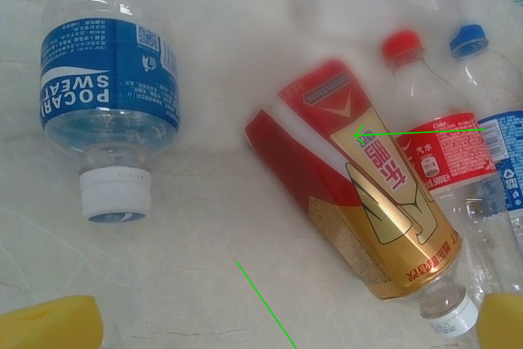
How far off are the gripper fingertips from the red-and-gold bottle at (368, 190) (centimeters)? 12.2
